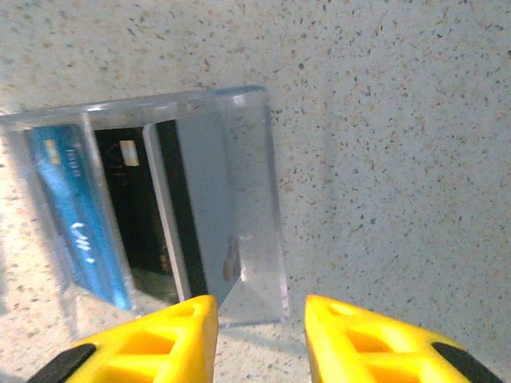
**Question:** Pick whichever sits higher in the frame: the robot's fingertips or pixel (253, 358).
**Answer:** the robot's fingertips

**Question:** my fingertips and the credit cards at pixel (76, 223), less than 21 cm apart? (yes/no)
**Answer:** yes

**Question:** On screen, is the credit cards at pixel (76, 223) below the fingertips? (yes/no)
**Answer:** no

